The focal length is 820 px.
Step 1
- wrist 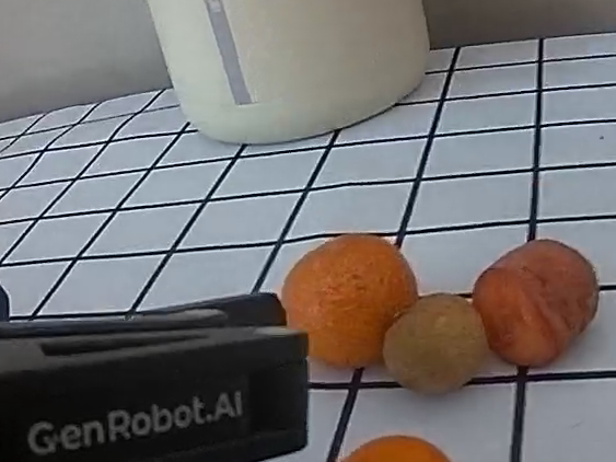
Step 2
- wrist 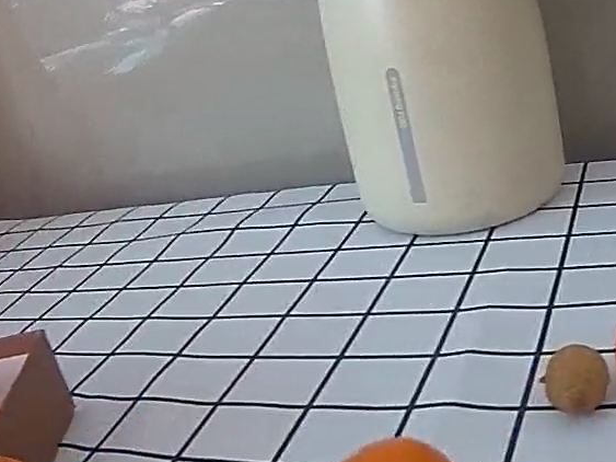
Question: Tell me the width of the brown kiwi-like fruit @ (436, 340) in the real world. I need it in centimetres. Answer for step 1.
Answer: 2.7 centimetres

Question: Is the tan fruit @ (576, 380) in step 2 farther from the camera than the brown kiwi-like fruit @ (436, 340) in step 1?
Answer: yes

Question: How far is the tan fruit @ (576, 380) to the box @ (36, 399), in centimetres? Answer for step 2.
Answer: 23.1 centimetres

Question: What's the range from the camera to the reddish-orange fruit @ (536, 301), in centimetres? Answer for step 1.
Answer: 20.5 centimetres

